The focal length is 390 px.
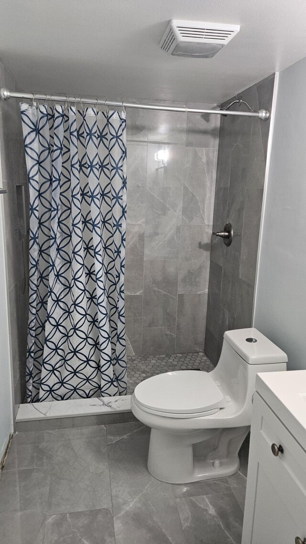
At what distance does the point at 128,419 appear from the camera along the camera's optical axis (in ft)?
7.87

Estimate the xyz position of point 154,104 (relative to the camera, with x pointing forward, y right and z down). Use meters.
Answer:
(2.87, 0.01, -1.24)

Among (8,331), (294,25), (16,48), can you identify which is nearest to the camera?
(294,25)

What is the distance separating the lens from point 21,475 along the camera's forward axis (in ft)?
6.50

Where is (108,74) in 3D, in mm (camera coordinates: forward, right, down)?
(2201, -252, -1123)

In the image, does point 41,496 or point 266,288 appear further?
point 266,288

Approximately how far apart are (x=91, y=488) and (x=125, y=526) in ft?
0.93

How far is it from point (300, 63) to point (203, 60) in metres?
0.47

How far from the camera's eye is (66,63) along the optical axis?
2029mm

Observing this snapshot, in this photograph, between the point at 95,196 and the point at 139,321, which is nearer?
the point at 95,196

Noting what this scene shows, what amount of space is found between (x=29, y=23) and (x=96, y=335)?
1678mm

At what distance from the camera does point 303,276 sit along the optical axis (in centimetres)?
189

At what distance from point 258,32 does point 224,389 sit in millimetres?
1673

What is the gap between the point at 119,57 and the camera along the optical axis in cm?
191

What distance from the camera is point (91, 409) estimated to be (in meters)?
2.35

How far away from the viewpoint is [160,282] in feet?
10.4

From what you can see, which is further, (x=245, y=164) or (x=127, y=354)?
(x=127, y=354)

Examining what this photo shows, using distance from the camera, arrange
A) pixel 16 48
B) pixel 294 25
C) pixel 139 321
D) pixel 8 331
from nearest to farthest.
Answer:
pixel 294 25 → pixel 16 48 → pixel 8 331 → pixel 139 321

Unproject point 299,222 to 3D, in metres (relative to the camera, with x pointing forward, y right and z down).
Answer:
(1.92, 0.73, -0.25)

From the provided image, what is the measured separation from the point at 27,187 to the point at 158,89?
1.12m

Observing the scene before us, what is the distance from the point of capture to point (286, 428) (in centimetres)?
114

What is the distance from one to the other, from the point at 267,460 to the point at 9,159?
193 centimetres

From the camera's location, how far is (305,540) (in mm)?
1034
